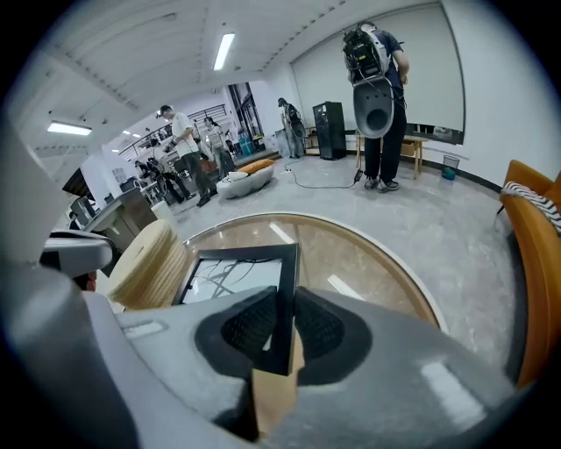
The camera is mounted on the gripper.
Please tell me the depth of the surface at (285,162) as seen from the camera. [feet] Roughly is fine.
10 feet
Estimate the camera's range to the surface at (344,188). [feet] Roughly is fine.
5 feet
ok so the surface at (259,180) and the surface at (289,150), which one is further away from the camera in this shot
the surface at (289,150)
Let me know the depth of the surface at (294,111). [feet] Roughly is fine.
9 feet
With the surface at (344,129) as zero, what's the depth of the surface at (283,159)? [feet] Roughly is fine.
5 feet
How far from the surface at (289,150) is the surface at (294,111)? [feet] Roughly is fine.
3 feet
Next, the distance between the surface at (283,159) and the surface at (285,162). [feet] Roughly is fine.
2 feet
